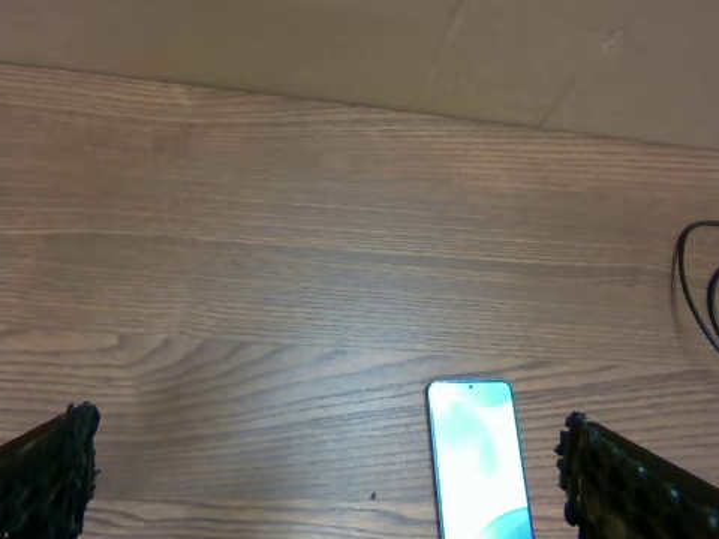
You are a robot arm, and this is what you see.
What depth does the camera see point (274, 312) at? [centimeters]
The camera is 41.8 cm from point (274, 312).
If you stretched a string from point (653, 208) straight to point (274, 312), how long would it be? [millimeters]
Somewhere around 418 mm.
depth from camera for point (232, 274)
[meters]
Looks like 0.421 m.
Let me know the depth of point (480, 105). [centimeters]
Approximately 51.1 cm.
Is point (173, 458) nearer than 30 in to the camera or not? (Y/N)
Y
